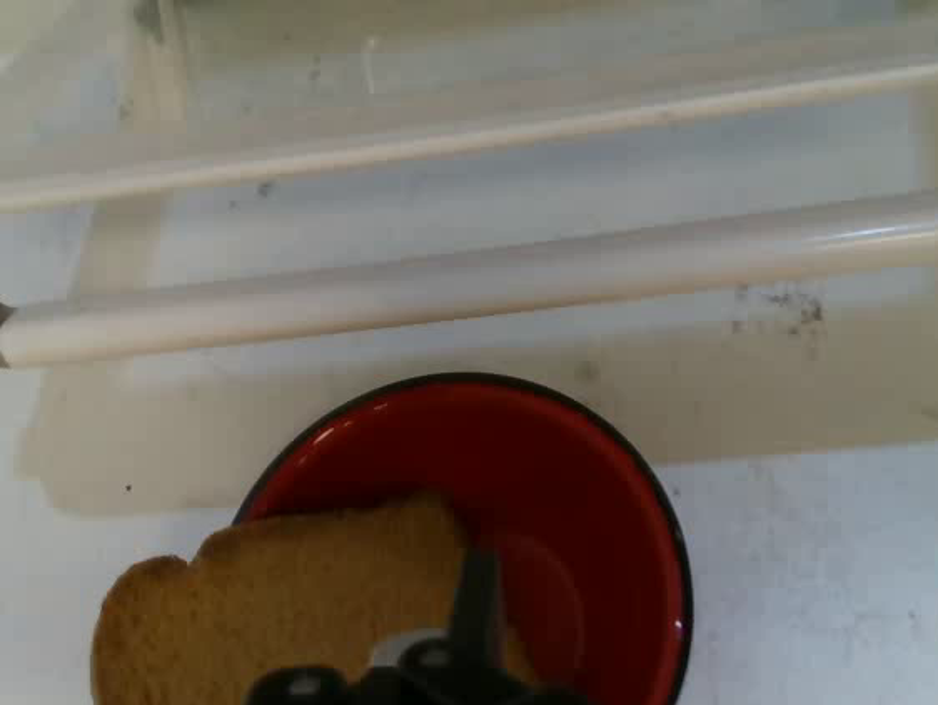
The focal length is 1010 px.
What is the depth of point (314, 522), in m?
0.348
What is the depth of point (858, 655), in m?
0.361
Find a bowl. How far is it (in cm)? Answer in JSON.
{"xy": [546, 488], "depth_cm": 37.2}
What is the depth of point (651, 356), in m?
0.416
